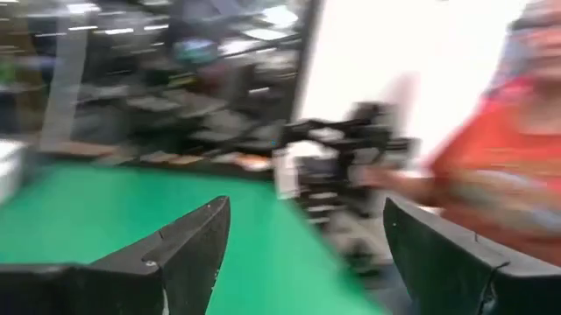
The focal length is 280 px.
Prompt: camera to point (252, 287) longer than camera to point (401, 234)?
[A] Yes [B] No
Response: [A]

Prompt: How far does the camera sit from point (235, 254)?
[A] 10 inches [B] 46 inches [C] 28 inches [D] 17 inches
Response: [D]

Prompt: Which has more distance from the camera: point (244, 281) or point (425, 232)?
[A] point (244, 281) [B] point (425, 232)
Response: [A]

Prompt: Depth to point (463, 25), please.
[A] 21 inches [B] 6 inches [C] 11 inches [D] 39 inches
Response: [D]

Prompt: Checking: how far is point (152, 259) from point (401, 234)?
[A] 3 inches [B] 5 inches [C] 11 inches [D] 7 inches
Response: [A]

Prompt: Would point (152, 259) be more than 5 inches from the camera in this shot?
[A] Yes [B] No
Response: [B]

Prompt: Taking depth into account, what's the distance between point (425, 232) and point (252, 287)?
[A] 29 inches [B] 13 inches
Response: [B]

